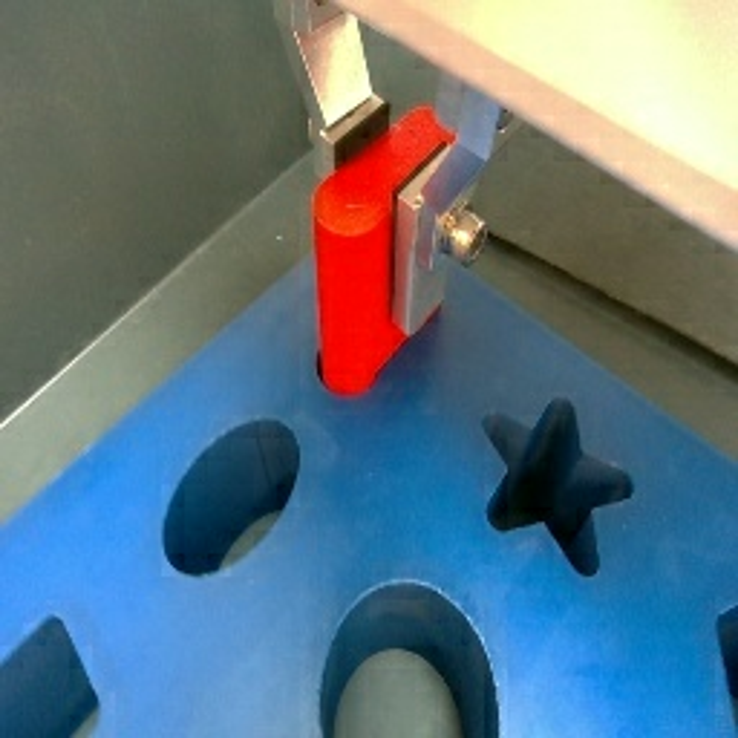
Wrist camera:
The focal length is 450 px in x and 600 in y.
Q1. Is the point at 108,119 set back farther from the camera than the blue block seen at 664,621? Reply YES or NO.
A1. YES

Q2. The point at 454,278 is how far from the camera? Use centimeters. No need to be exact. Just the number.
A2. 18

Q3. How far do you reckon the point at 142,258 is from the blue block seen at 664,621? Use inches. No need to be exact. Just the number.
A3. 10

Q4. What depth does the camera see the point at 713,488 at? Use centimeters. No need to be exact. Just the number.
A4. 14

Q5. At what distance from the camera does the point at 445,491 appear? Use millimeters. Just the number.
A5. 136

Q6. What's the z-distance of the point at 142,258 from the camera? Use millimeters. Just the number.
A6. 248

